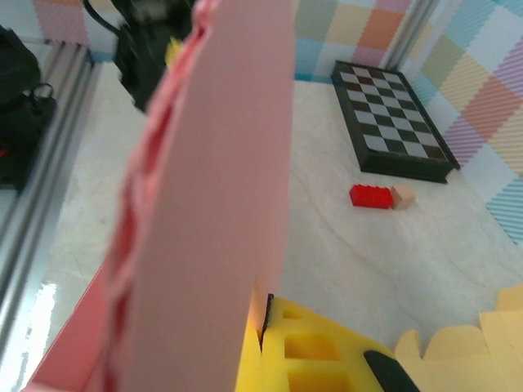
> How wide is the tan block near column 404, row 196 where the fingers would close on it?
0.035 m
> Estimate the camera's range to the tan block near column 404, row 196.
0.518 m
